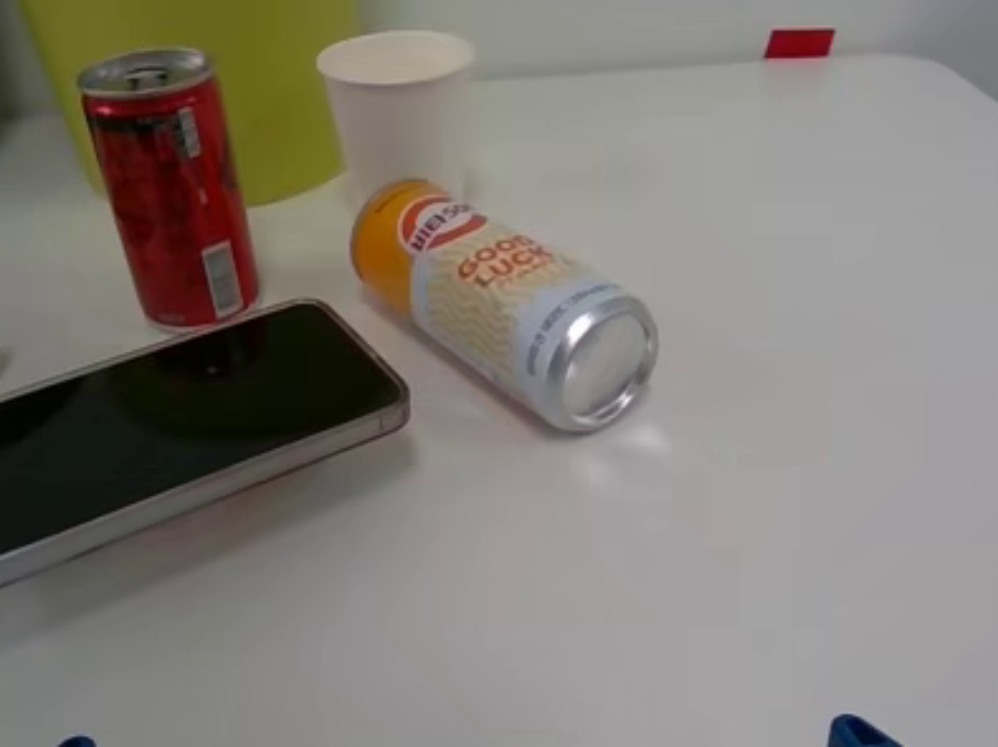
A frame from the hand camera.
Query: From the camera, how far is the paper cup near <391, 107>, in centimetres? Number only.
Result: 42.7
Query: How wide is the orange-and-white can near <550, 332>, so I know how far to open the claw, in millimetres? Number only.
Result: 51
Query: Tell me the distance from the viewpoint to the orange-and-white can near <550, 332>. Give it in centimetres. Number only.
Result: 33.1
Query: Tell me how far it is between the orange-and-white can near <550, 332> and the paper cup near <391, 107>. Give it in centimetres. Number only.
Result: 15.9
